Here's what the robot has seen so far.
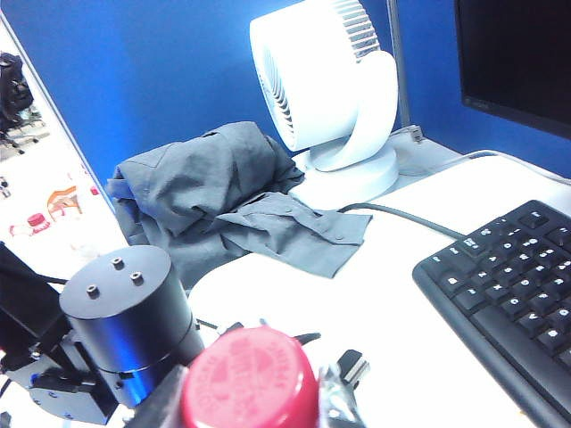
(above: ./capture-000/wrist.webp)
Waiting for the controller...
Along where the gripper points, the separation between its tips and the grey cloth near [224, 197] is 395 millimetres.
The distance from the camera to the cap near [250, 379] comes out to 88 millimetres.
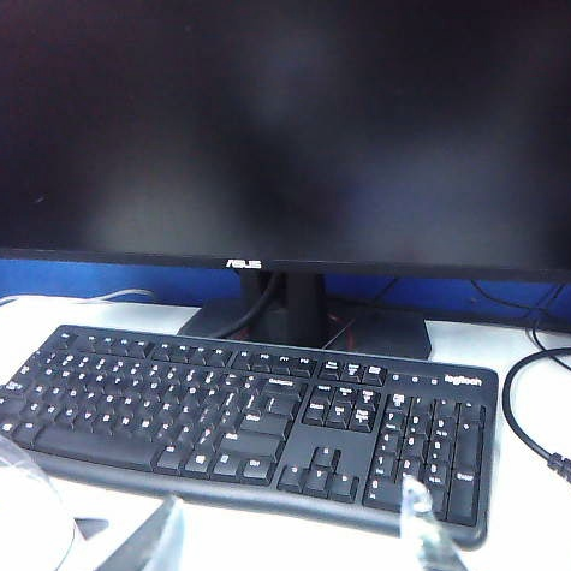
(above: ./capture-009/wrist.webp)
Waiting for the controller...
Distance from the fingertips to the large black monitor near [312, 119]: 294 millimetres.
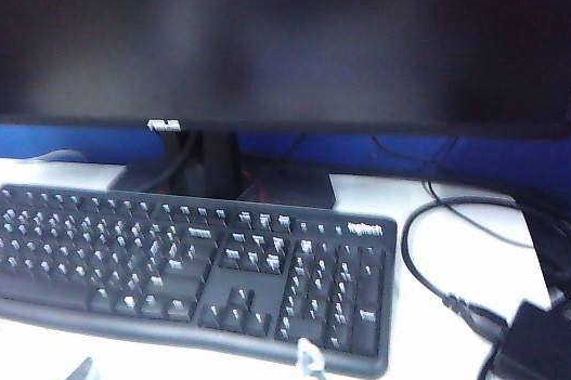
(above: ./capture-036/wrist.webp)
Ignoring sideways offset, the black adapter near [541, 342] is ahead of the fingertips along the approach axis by 168 millimetres.
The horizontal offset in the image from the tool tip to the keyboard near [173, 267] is 59 millimetres left.
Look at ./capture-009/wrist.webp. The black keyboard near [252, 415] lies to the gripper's left.
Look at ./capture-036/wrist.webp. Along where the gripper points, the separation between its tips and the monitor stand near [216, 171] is 356 millimetres.
